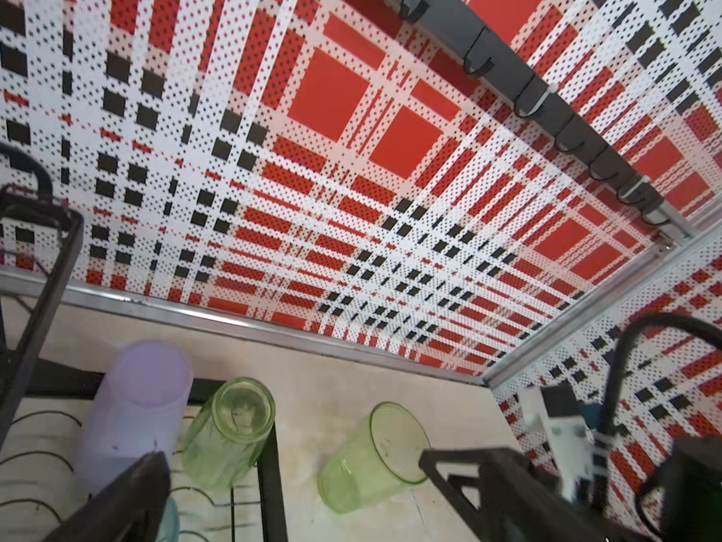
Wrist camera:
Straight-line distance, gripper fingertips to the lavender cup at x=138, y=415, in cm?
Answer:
19.5 centimeters
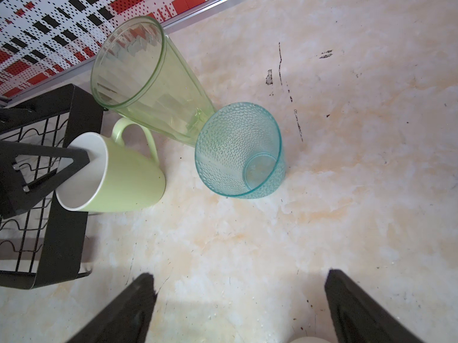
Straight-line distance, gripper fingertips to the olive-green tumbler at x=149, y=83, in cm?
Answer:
15.6 centimeters
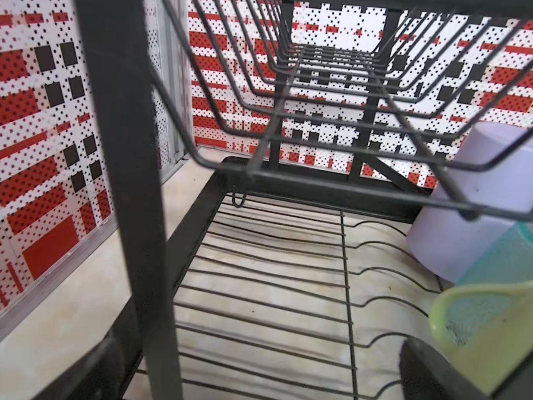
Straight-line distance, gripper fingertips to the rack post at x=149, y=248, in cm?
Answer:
5.1 centimeters
